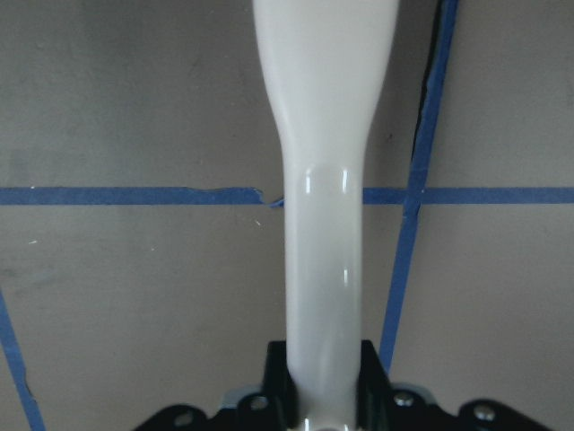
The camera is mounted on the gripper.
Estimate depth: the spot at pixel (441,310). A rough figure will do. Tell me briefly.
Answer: Approximately 10 inches.
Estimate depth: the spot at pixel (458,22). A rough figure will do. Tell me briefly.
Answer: Approximately 7 inches.
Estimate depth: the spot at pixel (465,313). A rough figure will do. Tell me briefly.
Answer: Approximately 11 inches.
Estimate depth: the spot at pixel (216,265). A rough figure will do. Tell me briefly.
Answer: Approximately 9 inches.
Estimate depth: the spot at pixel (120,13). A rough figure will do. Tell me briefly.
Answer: Approximately 7 inches.
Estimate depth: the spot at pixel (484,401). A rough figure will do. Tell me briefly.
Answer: Approximately 4 inches.
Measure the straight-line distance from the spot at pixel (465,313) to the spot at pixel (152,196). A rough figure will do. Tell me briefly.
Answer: My estimate is 8 inches.
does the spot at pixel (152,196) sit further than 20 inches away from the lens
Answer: No.
